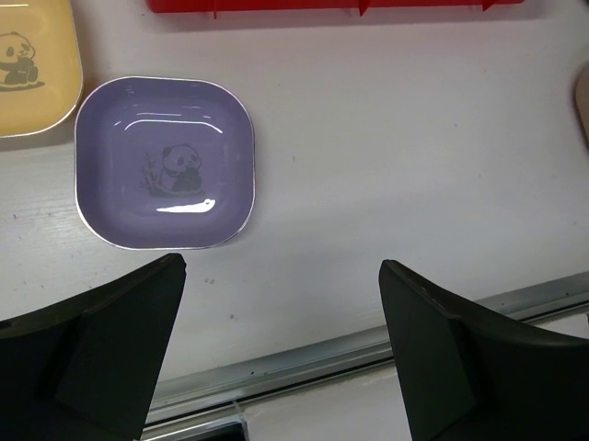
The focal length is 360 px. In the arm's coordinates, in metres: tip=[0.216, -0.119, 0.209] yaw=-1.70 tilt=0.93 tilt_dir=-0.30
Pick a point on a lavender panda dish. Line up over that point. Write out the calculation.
Lavender panda dish: at (164, 163)
Going straight down, the gripper lands at: (242, 247)
Offset right in the image: about -0.072 m
Offset up in the image: about 0.076 m
Image right, in the arm's axes = (cos(yaw), sin(yaw)) = (cos(-1.70), sin(-1.70)) = (-0.129, -0.992)
Image up, in the arm's axes = (-sin(yaw), cos(yaw)) = (0.992, -0.129)
Move = offset right * image right + offset up * image up = -0.072 * (-0.129, -0.992) + 0.076 * (0.992, -0.129) = (0.085, 0.062) m
New position = tip + move = (0.216, -0.119) + (0.085, 0.062) = (0.301, -0.057) m
Length of the move = sqrt(0.085^2 + 0.062^2) = 0.105 m
Already lined up (within 0.02 m)? 0.105 >= 0.02, so no
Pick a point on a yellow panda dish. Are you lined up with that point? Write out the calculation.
Yellow panda dish: at (33, 64)
Going straight down, the gripper lands at: (242, 247)
Offset right in the image: about -0.180 m
Offset up in the image: about 0.156 m
Image right, in the arm's axes = (cos(yaw), sin(yaw)) = (cos(-1.70), sin(-1.70)) = (-0.129, -0.992)
Image up, in the arm's axes = (-sin(yaw), cos(yaw)) = (0.992, -0.129)
Move = offset right * image right + offset up * image up = -0.180 * (-0.129, -0.992) + 0.156 * (0.992, -0.129) = (0.178, 0.158) m
New position = tip + move = (0.216, -0.119) + (0.178, 0.158) = (0.394, 0.039) m
Length of the move = sqrt(0.178^2 + 0.158^2) = 0.238 m
Lined up (within 0.02 m)? 0.238 >= 0.02, so no
